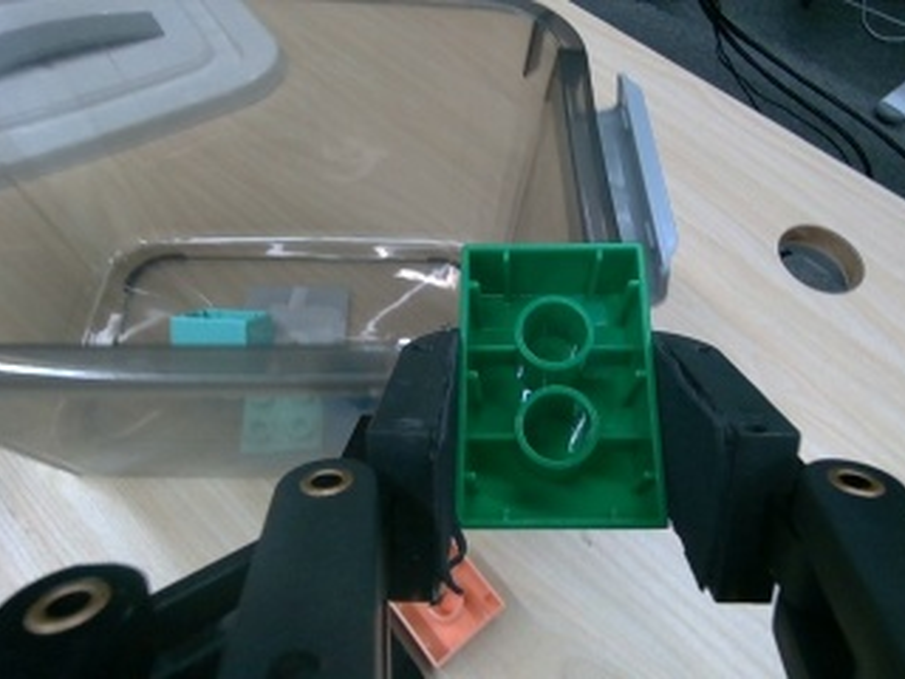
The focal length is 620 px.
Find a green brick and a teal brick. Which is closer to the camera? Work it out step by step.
Green brick: at (558, 386), depth ≈ 9.6 cm
Teal brick: at (222, 329), depth ≈ 25.8 cm
Comparison: 9.6 < 25.8
Closer to the camera: green brick
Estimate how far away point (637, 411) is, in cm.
9.4
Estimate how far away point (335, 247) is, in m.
0.32
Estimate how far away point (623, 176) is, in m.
0.21
